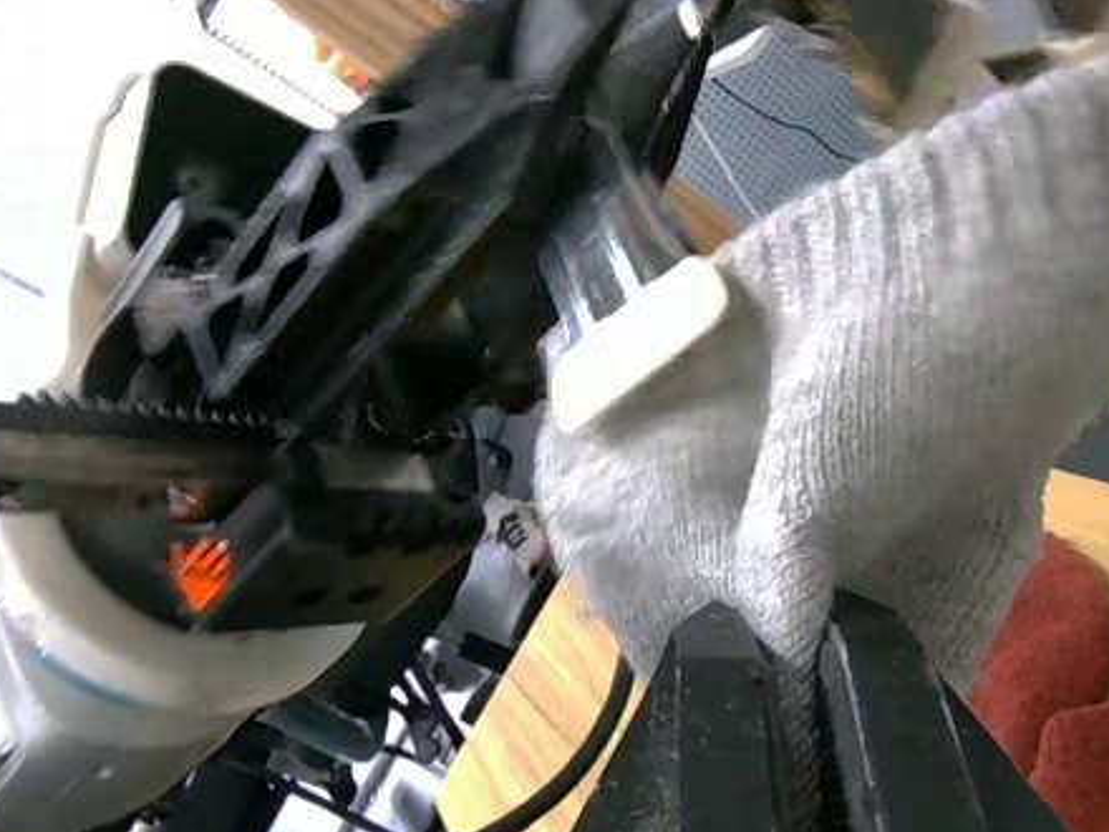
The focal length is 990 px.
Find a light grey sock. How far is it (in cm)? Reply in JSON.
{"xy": [946, 306], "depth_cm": 8.3}
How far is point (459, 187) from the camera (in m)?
0.107
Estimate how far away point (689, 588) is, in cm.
9.3
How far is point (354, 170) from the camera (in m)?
0.112
